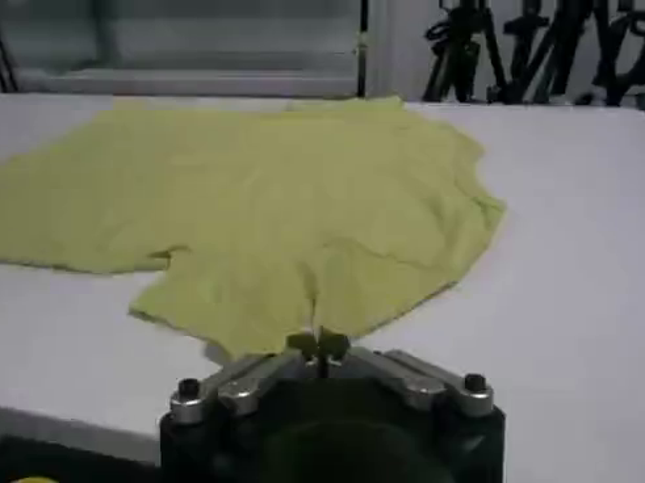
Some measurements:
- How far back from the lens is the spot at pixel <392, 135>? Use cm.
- around 52cm
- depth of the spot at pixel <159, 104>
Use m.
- around 0.69m
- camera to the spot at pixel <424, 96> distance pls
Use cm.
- around 138cm
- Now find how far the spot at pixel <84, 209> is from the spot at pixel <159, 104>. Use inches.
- around 14in
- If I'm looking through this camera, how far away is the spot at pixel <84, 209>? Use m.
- around 0.38m
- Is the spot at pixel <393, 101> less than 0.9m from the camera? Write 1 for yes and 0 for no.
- 1
